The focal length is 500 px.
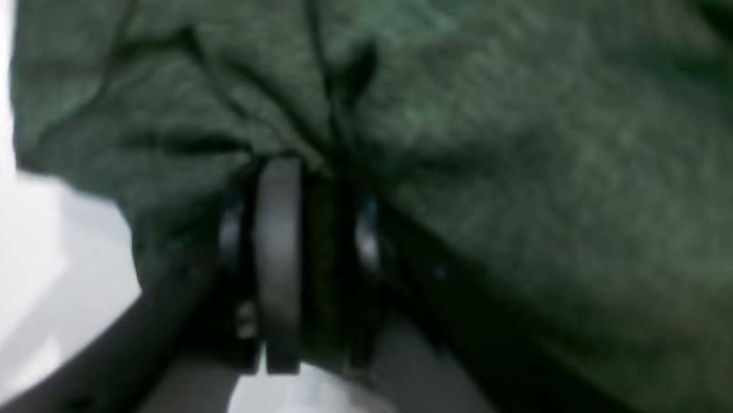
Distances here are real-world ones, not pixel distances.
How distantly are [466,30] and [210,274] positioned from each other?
0.245 feet

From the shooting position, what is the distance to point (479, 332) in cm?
6.9

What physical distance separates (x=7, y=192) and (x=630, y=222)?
15.3 cm

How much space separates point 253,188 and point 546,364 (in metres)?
0.060

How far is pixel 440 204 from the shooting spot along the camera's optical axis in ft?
0.362

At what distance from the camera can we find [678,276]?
0.379ft

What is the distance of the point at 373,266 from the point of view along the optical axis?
8.7 cm

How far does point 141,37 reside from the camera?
0.364 ft

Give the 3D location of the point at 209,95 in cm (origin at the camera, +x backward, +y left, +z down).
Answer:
(-10.9, 3.4, -2.4)

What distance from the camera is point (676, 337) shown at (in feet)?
0.378

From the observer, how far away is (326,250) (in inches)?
4.01

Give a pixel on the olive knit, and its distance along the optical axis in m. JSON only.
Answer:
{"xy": [535, 123], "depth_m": 0.113}

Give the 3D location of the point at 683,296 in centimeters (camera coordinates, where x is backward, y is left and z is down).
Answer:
(-11.5, -7.1, 2.0)

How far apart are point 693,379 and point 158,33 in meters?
0.144

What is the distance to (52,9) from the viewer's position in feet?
0.365
